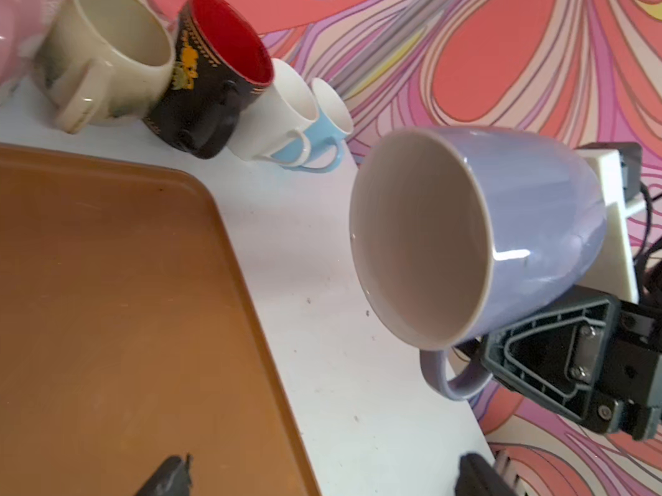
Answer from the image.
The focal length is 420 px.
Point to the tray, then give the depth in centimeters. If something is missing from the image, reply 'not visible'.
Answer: (13, 298), 25.8 cm
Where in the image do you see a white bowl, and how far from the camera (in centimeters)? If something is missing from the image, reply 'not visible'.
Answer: not visible
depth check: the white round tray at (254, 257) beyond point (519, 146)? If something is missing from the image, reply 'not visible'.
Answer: not visible
